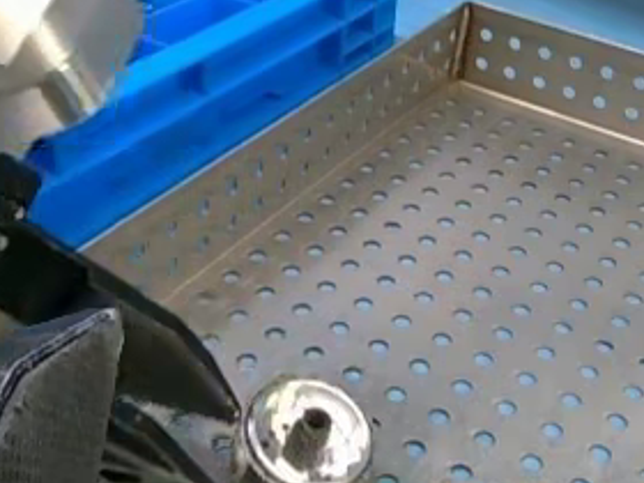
What is the distance between the surface at (619, 481) and the surface at (380, 100), measured point to point?
A. 34.5 centimeters
B. 63.1 centimeters
C. 18.8 centimeters
Answer:
C
Pick the nearer of the surface at (419, 100) and the surface at (256, 14).
A. the surface at (419, 100)
B. the surface at (256, 14)
Answer:
B
How much farther away does the surface at (557, 90) sit than the surface at (619, 481)?
A. 16.2 centimeters
B. 25.9 centimeters
Answer:
A
Say the depth of the surface at (380, 100).
A. 67.1 centimeters
B. 38.0 centimeters
C. 21.5 centimeters
D. 12.2 centimeters
Answer:
B
Can you tell how far the surface at (148, 104) is from the camera?
A. 30.0 centimeters
B. 102.5 centimeters
C. 55.5 centimeters
Answer:
A
Estimate how far from the lens the surface at (242, 166) is.
A. 50.0 centimeters
B. 31.0 centimeters
Answer:
B
